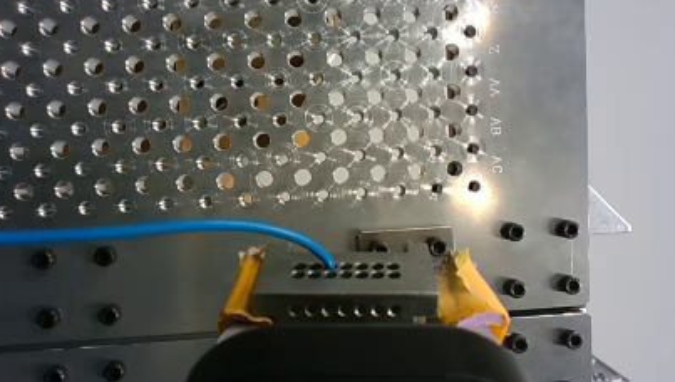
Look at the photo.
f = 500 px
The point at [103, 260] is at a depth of 25.9 centimetres.
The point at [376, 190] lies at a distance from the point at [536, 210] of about 8.7 centimetres.
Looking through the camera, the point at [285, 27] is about 25.8 centimetres away.
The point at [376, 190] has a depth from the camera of 26.4 centimetres.
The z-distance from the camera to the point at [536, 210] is 26.9 centimetres.
